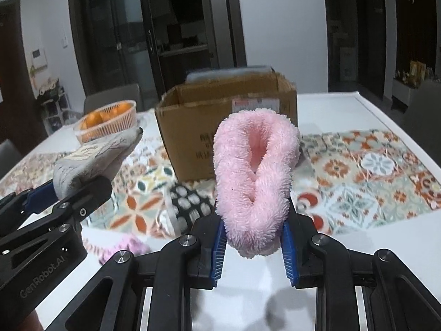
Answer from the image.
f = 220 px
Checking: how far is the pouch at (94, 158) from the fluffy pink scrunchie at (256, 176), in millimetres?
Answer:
109 millimetres
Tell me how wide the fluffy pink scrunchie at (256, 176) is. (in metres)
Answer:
0.037 metres
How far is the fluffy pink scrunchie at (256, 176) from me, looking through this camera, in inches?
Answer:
4.3 inches
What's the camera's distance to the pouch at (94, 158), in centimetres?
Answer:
12.2 centimetres
